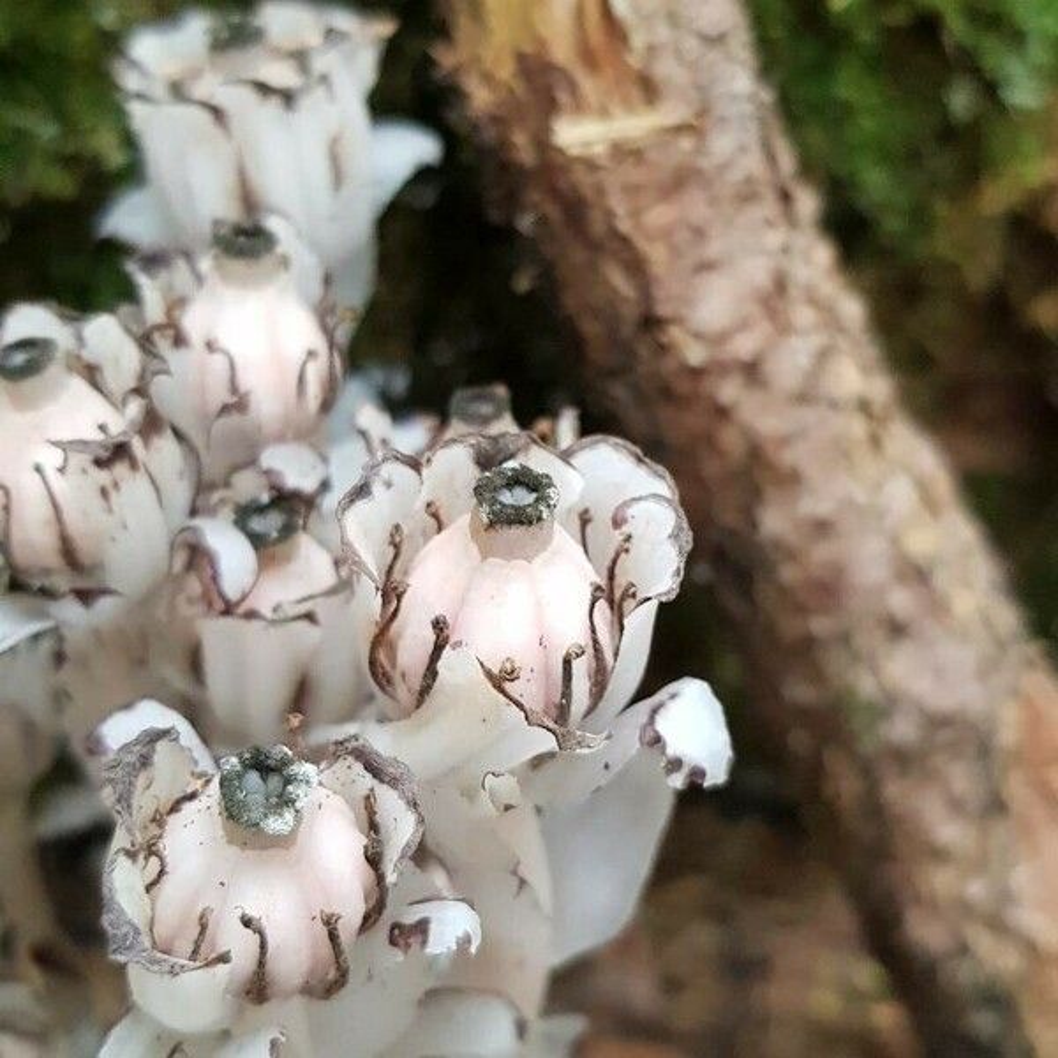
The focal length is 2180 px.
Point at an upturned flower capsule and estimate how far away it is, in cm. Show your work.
Location: (265, 887)
Opposite edges: (92, 750), (434, 979)
Size in the image = √((434 - 92)² + (979 - 750)²) = 412 px
Real size ≈ 1.8 cm
Distance from the camera = focal length · real size / size in the image = 2180 · 1.8 / 412 = 9.5 cm
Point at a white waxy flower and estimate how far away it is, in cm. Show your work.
Location: (533, 676)
Opposite edges: (496, 438), (538, 1009)
Size in the image = √((538 - 496)² + (1009 - 438)²) = 573 px
Real size ≈ 2.7 cm
Distance from the camera = focal length · real size / size in the image = 2180 · 2.7 / 573 = 10.3 cm
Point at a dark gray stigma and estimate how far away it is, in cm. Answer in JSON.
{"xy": [515, 496], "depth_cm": 10.0}
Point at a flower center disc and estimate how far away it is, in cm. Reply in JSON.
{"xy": [267, 789], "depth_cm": 9.6}
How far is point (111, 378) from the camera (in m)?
0.114
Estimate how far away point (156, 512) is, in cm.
11.0
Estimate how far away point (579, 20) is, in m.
0.129
